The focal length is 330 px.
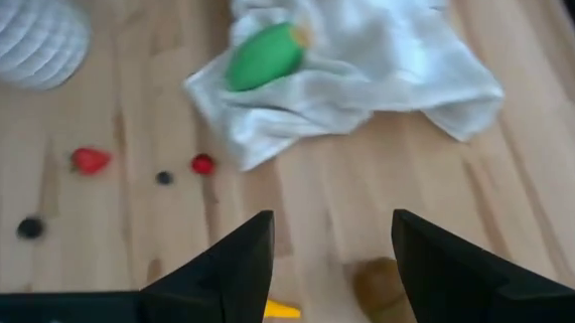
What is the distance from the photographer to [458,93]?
26.9cm

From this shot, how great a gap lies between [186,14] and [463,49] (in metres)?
0.33

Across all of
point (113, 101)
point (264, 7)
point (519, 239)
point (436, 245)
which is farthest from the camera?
point (113, 101)

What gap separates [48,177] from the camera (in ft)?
1.36

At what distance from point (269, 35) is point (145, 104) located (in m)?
0.18

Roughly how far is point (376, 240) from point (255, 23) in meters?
0.26

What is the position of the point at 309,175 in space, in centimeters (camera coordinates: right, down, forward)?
(2.3, 1.5, 33.7)

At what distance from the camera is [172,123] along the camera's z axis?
39.1cm

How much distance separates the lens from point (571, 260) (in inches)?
10.43

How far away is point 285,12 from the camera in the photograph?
1.142 ft

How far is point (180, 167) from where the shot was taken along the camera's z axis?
375mm

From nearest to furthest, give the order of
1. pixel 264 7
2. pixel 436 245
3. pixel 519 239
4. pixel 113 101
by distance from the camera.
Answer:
pixel 436 245 < pixel 519 239 < pixel 264 7 < pixel 113 101

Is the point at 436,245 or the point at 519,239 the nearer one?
the point at 436,245

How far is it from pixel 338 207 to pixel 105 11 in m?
0.41

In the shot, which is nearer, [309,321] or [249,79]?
[309,321]

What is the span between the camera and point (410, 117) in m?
0.33

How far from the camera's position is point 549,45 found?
12.11 inches

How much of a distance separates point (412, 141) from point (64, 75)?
1.426ft

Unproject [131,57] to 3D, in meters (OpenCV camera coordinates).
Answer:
(-0.198, -0.132, 0.429)

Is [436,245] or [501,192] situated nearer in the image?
[436,245]

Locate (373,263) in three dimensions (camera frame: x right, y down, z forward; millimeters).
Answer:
(81, 96, 304)

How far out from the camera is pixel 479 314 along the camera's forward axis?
59mm

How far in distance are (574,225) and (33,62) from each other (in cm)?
58.9
